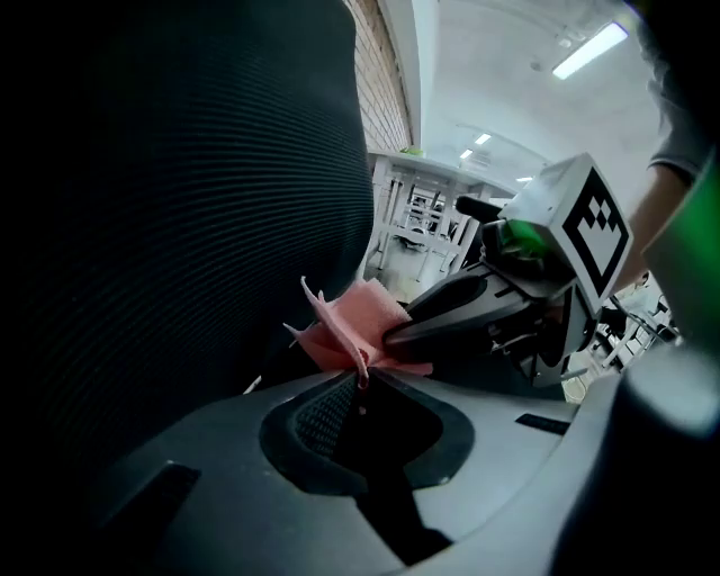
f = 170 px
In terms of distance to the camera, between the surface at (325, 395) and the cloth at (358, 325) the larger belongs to the cloth at (358, 325).
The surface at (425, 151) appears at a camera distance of one hundred nine inches.
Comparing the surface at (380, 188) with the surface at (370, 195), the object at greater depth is the surface at (380, 188).
